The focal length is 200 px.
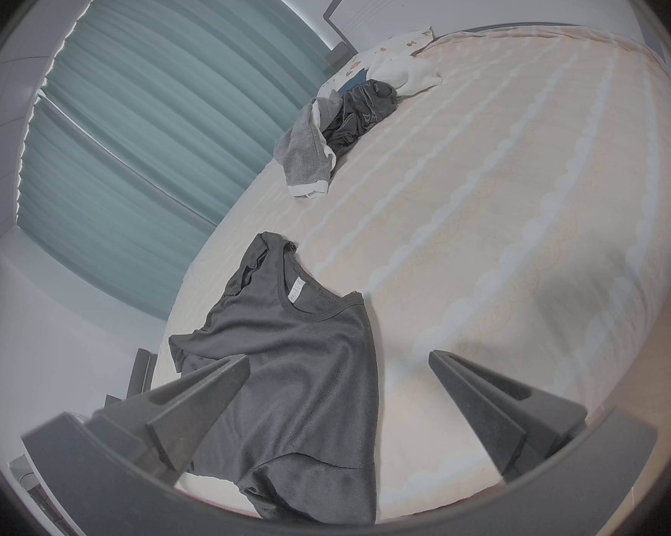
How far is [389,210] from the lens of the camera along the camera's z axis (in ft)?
0.714

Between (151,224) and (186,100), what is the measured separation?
3.633 feet

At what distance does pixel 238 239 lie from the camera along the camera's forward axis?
0.608 meters

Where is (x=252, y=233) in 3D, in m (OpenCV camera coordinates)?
(-0.235, -0.096, 0.527)

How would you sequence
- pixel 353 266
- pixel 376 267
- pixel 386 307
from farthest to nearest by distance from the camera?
pixel 353 266 > pixel 376 267 > pixel 386 307

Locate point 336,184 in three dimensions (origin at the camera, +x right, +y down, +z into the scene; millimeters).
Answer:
(2, -148, 334)

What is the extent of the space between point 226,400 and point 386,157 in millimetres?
331

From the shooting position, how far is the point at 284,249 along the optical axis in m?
0.309

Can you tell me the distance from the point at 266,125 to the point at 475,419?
173.3 cm

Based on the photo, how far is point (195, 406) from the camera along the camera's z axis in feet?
0.168

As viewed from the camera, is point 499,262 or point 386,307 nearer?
point 499,262

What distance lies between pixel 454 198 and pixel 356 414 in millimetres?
206

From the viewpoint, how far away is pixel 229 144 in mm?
1229

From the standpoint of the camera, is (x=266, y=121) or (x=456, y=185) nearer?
(x=456, y=185)

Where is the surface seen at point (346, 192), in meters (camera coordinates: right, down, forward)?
(0.018, -0.119, 0.297)

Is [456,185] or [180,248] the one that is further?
[180,248]

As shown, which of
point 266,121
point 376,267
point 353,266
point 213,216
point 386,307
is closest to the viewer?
point 386,307

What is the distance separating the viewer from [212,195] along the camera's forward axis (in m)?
1.427

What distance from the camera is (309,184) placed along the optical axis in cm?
36.2

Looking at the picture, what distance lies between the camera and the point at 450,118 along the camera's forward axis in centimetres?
21.8

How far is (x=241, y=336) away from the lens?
29.5 cm

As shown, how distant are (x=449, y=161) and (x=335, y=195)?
183mm

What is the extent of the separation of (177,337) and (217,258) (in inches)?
13.80
